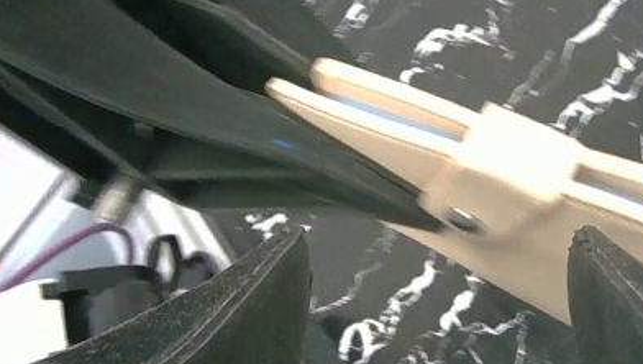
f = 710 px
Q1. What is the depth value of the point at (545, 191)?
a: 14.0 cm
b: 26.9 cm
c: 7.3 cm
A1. a

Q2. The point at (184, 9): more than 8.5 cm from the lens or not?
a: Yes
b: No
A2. a

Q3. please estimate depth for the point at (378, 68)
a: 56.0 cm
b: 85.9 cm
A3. a

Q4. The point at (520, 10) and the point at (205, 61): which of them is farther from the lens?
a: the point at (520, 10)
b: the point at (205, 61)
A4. a

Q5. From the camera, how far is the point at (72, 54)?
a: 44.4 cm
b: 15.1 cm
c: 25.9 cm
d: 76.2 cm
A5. b

